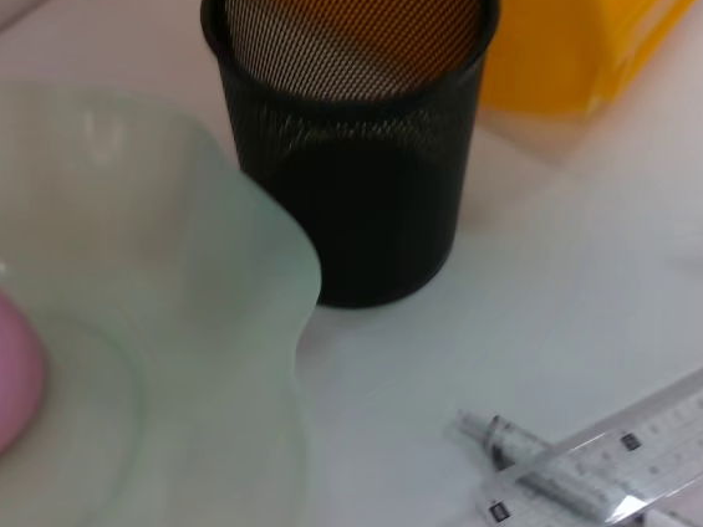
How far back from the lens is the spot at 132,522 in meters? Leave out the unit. 0.239
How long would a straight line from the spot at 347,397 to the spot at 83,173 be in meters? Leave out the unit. 0.123
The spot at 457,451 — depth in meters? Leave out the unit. 0.251
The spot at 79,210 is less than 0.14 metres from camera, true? no
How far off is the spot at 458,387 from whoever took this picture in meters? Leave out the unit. 0.264
